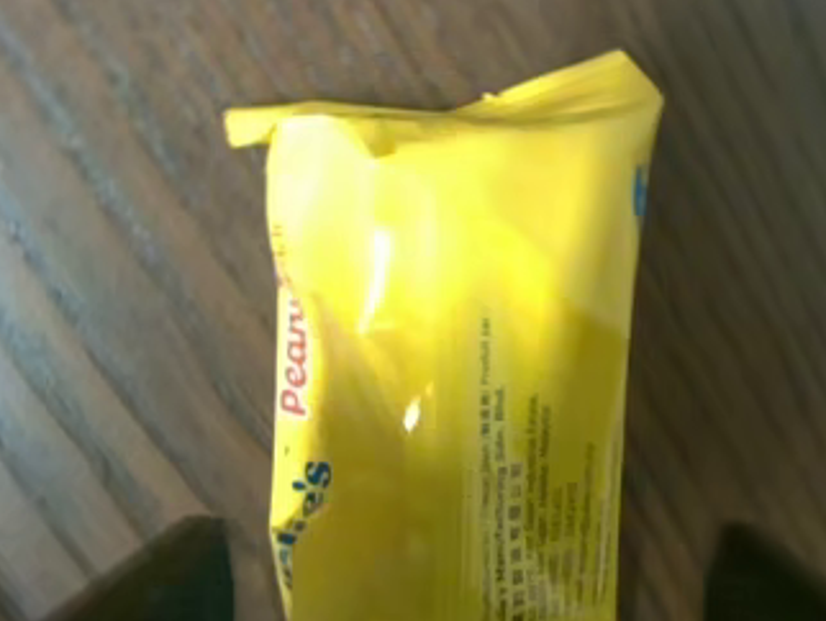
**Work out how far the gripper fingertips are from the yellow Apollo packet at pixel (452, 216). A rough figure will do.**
0.04 m

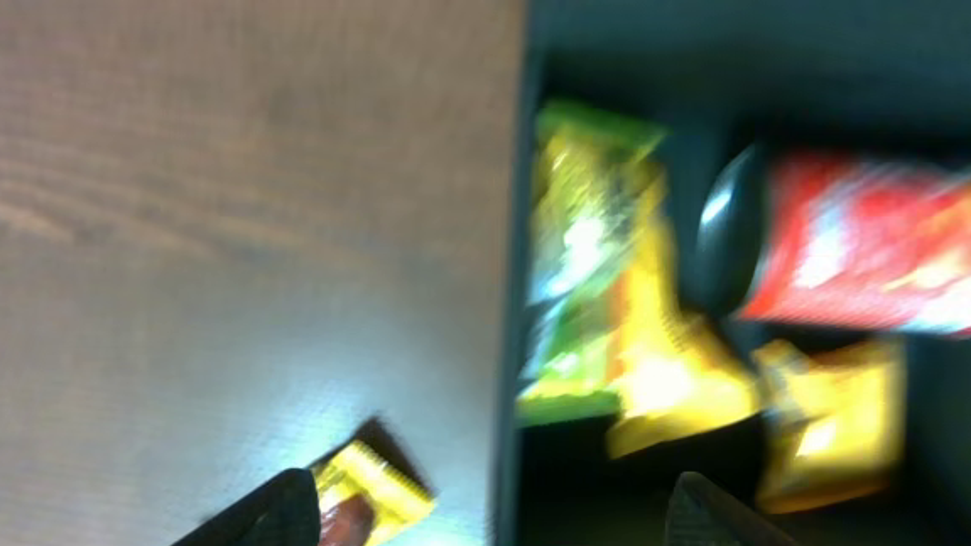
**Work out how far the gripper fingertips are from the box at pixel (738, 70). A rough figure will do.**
0.18 m

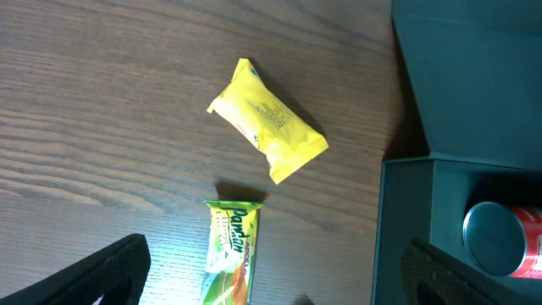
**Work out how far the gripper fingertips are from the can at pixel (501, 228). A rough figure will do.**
0.26 m

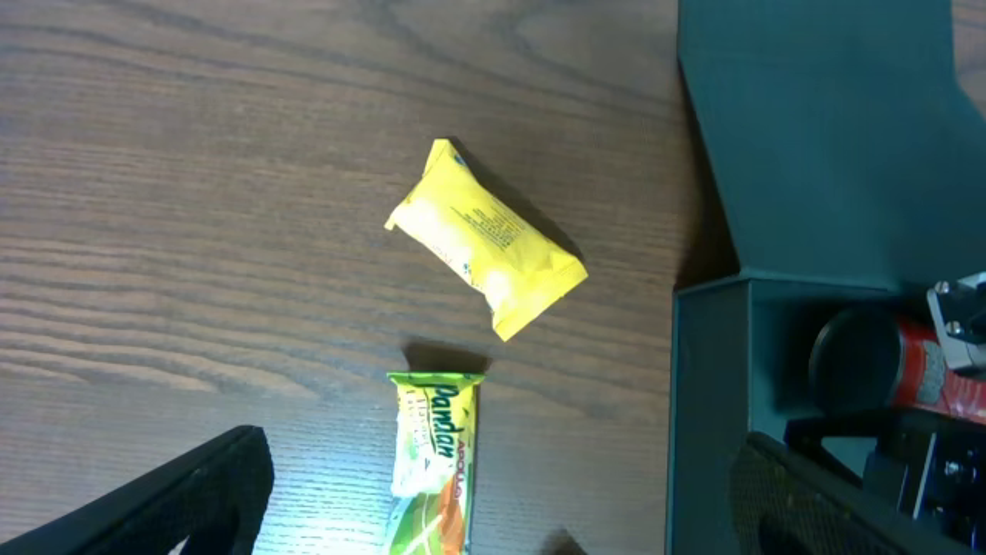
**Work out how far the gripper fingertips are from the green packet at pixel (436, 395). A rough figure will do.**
0.19 m

